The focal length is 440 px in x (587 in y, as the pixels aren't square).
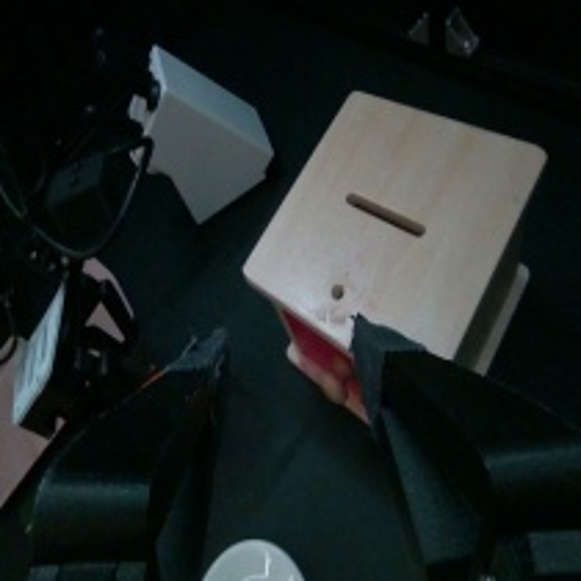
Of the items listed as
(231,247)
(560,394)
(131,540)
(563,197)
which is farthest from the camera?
(231,247)

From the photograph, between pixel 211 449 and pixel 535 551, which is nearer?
pixel 535 551

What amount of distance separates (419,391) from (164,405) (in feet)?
0.19

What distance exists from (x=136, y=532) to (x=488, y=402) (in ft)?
0.23

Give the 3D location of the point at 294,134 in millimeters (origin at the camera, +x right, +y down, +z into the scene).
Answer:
(5, -152, 565)

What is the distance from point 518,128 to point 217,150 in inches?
12.59

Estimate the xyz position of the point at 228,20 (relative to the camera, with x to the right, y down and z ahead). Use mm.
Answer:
(-112, -362, 771)

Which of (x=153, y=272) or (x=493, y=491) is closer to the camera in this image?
(x=493, y=491)

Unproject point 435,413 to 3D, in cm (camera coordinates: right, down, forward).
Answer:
(3.0, 1.9, 9.2)

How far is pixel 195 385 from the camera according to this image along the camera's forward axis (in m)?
0.10

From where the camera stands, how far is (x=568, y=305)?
0.35m

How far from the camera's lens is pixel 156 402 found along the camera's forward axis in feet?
0.31

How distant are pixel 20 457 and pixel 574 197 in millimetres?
598

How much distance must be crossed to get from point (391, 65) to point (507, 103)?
0.15 metres

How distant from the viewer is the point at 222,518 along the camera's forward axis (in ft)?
1.21

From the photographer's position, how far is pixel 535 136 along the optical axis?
1.437 ft

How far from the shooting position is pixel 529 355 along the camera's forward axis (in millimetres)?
348

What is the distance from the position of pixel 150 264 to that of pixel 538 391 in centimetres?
42.9

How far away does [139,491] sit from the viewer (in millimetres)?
70

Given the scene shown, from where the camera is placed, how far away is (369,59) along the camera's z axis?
1.912 feet

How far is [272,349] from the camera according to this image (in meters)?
0.43

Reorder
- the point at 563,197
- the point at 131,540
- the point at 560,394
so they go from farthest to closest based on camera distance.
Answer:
the point at 563,197, the point at 560,394, the point at 131,540
